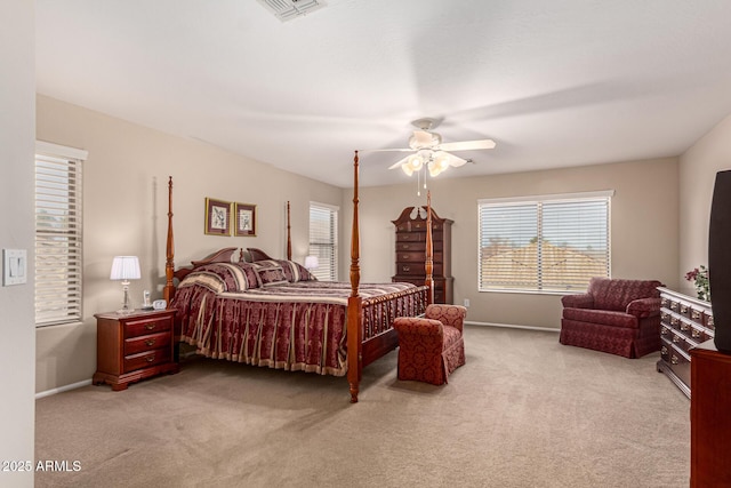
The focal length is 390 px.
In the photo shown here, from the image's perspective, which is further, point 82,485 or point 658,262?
point 658,262

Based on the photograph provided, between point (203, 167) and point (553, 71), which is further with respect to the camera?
point (203, 167)

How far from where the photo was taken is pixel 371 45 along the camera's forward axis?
250 cm

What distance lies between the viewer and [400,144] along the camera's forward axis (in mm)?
4727

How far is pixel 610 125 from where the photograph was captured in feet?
13.3

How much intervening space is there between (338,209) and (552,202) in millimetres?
3848

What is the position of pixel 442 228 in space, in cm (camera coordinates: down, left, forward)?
(-27, -131, 656)

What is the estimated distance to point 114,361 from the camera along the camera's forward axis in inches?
138

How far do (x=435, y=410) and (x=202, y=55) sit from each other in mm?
3087

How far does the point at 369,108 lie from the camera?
3.54m

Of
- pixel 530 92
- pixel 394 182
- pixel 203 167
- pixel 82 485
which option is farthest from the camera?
pixel 394 182

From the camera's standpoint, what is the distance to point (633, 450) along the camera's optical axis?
2.42m

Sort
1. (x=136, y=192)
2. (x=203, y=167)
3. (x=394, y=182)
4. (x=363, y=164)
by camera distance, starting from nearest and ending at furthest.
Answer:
(x=136, y=192) → (x=203, y=167) → (x=363, y=164) → (x=394, y=182)

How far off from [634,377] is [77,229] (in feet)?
18.2

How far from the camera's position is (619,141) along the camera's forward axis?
4.62 metres

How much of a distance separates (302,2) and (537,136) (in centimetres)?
330

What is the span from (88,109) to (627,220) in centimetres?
685

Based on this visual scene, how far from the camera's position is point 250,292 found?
4.15 m

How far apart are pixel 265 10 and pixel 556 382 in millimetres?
3875

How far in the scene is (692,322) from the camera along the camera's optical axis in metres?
3.32

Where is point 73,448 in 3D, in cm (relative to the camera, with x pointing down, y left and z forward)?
(130, 185, 246)

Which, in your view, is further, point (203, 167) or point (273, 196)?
point (273, 196)

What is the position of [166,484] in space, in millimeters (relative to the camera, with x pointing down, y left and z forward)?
(1286, 1068, 2076)
